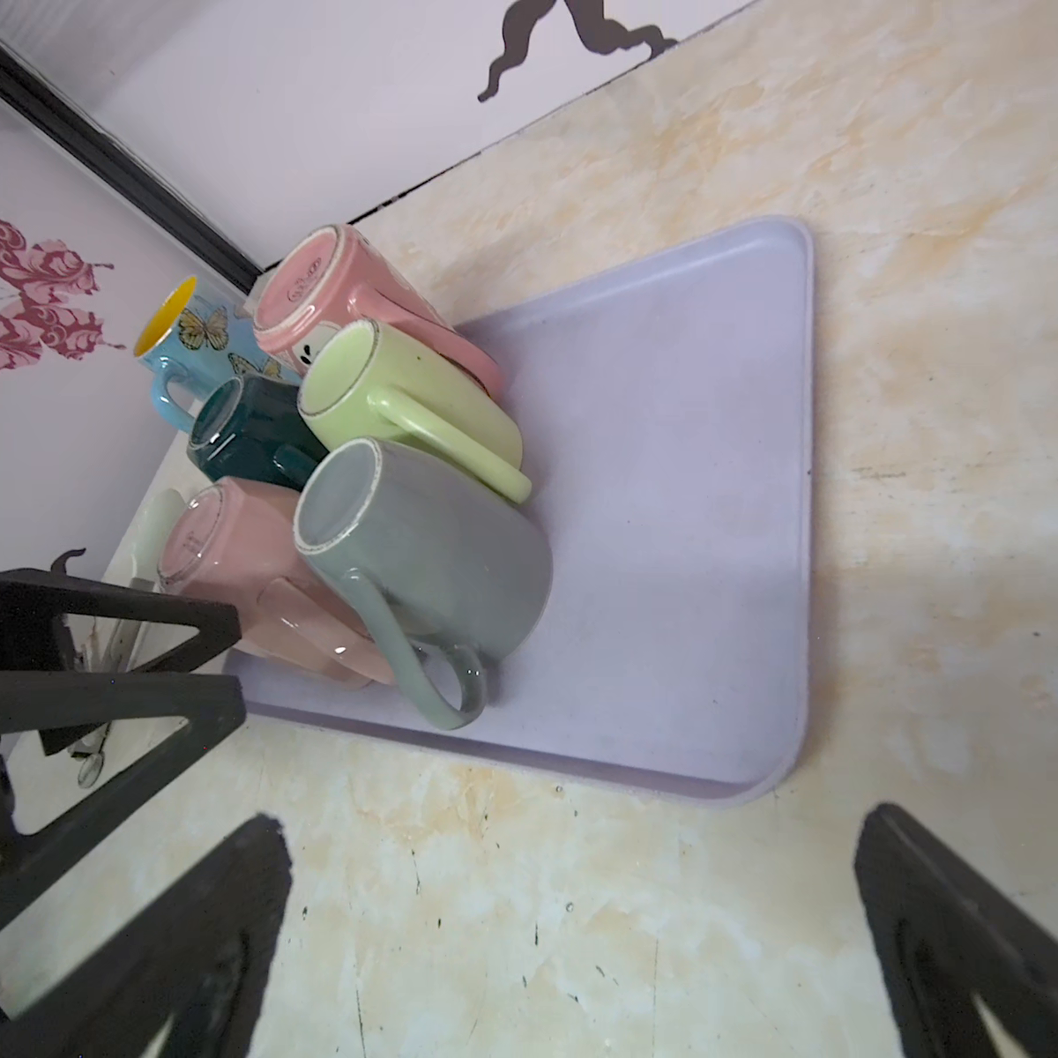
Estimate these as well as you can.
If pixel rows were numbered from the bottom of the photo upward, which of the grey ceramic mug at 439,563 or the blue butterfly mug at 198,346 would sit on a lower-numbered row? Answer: the grey ceramic mug
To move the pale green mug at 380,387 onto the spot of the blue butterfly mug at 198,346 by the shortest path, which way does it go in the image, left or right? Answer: left
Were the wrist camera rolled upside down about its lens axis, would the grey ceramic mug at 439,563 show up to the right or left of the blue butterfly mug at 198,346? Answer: left
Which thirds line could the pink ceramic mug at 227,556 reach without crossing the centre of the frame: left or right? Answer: left
